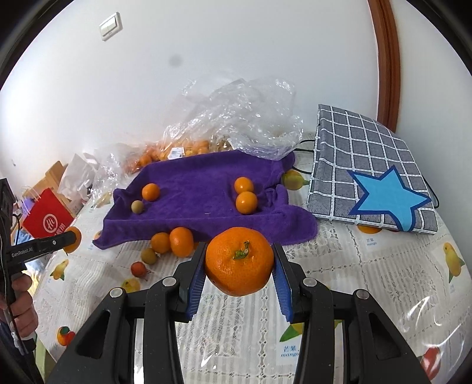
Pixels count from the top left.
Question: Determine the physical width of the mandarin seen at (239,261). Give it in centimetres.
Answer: 4 centimetres

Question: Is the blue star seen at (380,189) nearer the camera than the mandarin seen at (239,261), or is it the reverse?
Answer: the mandarin

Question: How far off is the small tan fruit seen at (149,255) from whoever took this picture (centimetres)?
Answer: 23 centimetres

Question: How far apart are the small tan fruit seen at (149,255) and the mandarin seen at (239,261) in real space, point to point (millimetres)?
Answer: 195 millimetres

